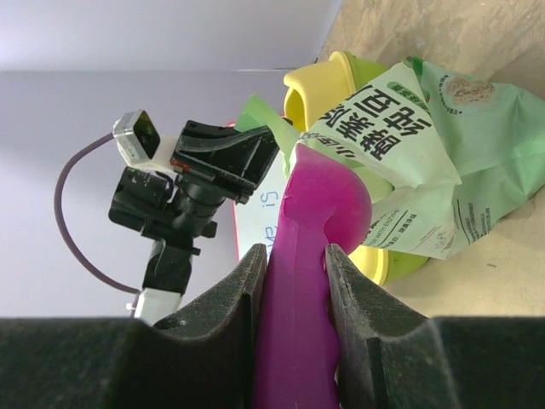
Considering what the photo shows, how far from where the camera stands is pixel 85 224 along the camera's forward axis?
96.8 centimetres

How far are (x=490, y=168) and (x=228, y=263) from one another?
78.9cm

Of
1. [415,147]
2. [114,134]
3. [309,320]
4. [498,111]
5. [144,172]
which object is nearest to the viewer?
[309,320]

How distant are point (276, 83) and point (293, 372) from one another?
1071 millimetres

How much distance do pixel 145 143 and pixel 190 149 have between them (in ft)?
0.156

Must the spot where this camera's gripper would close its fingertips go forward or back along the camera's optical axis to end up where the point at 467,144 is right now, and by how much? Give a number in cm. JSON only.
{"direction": "forward", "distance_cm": 13.4}

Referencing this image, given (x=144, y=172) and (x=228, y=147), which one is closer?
(x=228, y=147)

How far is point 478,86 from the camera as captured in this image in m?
0.293

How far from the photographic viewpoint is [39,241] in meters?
0.948

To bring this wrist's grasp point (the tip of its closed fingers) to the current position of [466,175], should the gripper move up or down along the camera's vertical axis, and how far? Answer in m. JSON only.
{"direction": "up", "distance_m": 0.041}

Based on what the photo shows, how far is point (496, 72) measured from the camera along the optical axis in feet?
1.118

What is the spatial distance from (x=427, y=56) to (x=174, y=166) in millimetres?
339

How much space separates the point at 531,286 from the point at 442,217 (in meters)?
0.127

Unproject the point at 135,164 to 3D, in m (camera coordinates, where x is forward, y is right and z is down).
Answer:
(0.411, -0.146, -0.043)

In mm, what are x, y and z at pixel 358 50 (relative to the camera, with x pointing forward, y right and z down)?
(684, 162, -288)

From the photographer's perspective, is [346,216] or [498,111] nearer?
[346,216]

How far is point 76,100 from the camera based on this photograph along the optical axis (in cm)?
100.2

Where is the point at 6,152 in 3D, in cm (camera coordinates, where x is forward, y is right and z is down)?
(96.5, -65.9, -12.8)

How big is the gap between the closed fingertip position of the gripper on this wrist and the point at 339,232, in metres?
0.031

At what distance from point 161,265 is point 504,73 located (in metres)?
0.439

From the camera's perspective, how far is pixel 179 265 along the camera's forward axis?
19.23 inches

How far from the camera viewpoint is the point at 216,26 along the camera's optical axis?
87.1 cm

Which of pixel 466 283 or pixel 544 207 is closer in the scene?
pixel 544 207

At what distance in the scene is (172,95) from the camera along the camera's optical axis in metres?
1.037

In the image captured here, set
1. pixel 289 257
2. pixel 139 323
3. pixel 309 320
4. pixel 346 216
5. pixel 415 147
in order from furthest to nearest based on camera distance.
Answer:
pixel 415 147
pixel 346 216
pixel 289 257
pixel 309 320
pixel 139 323

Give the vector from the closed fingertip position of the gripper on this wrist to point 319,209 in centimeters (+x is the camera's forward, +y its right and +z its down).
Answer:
(2.2, 1.2, -1.6)

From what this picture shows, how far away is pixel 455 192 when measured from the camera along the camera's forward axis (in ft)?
1.000
